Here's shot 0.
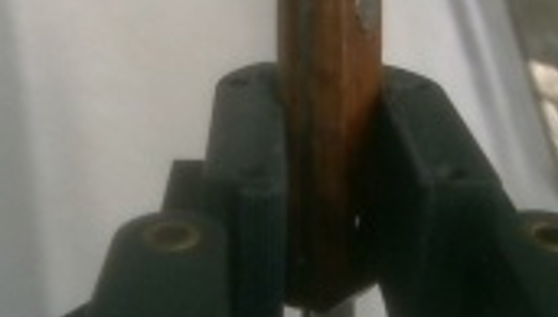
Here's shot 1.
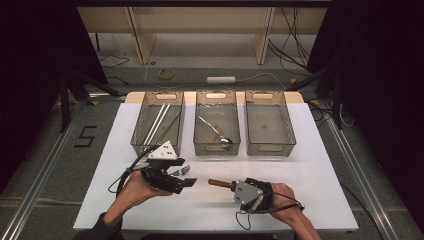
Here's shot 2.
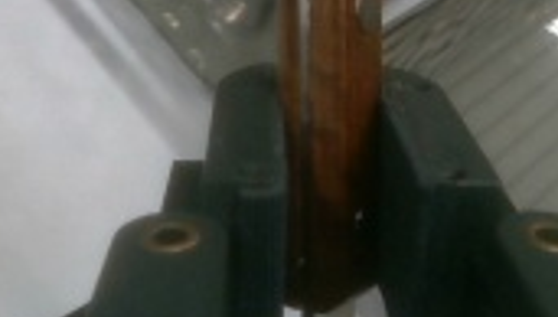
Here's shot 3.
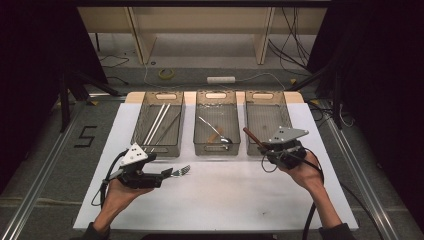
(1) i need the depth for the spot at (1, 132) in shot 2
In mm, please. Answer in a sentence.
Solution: That's 231 mm.
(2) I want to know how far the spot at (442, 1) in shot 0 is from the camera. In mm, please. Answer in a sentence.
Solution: The camera is 227 mm from the spot at (442, 1) in shot 0.
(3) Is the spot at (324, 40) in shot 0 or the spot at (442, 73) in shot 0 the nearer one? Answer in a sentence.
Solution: The spot at (324, 40) in shot 0 is closest.
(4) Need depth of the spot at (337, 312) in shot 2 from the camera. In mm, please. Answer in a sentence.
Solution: It's roughly 93 mm from the lens.
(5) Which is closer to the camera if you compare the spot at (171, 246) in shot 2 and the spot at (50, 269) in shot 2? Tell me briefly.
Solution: Should be the spot at (171, 246) in shot 2.
